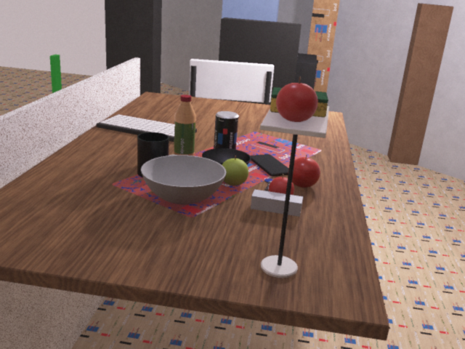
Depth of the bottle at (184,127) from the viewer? about 1.4 m
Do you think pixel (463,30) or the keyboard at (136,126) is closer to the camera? the keyboard at (136,126)
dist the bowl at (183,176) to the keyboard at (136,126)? about 0.5 m
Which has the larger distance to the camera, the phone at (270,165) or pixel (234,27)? pixel (234,27)
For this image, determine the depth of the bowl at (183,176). about 1.2 m
